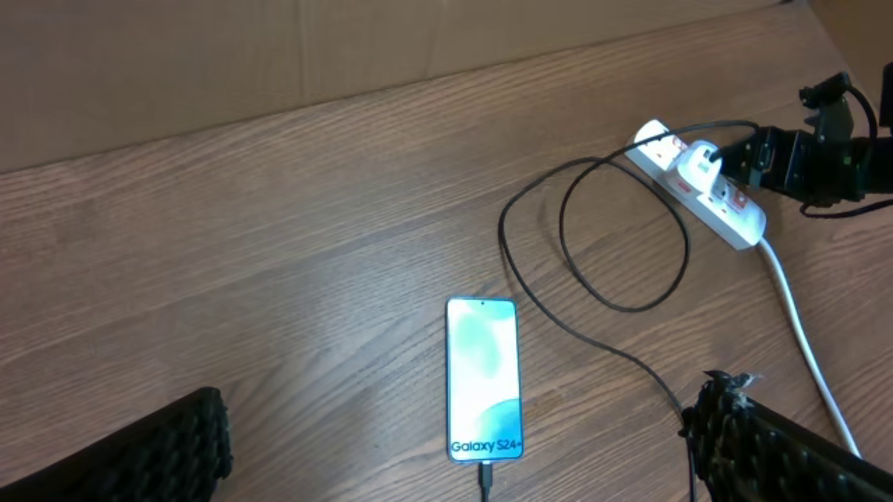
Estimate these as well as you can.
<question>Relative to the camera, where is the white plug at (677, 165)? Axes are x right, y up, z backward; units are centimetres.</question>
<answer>(27.7, 10.4, -54.4)</answer>
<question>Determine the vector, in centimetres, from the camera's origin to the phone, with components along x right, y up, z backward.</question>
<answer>(3.6, -17.2, -44.3)</answer>
